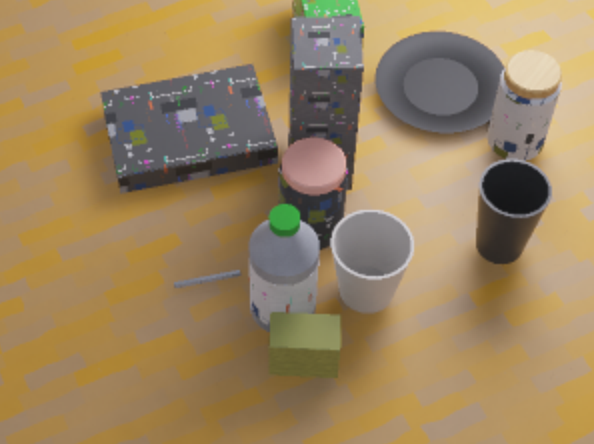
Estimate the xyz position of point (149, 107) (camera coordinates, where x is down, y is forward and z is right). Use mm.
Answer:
(-135, 1460, -172)

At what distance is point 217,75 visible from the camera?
148.8 cm

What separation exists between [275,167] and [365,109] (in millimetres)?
137

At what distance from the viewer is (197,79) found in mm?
1484

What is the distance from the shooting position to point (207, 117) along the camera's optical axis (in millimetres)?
1453

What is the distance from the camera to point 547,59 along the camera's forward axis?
4.546ft

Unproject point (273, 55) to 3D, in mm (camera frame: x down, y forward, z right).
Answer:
(-206, 1551, -29)

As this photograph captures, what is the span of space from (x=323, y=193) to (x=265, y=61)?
30.2 centimetres

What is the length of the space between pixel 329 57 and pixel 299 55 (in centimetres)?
3.0

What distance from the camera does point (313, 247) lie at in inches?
49.01

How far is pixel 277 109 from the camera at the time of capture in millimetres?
1504

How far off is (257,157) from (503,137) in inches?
10.88

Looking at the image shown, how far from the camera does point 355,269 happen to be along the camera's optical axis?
1.379m

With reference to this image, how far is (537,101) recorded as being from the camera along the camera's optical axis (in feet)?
4.511
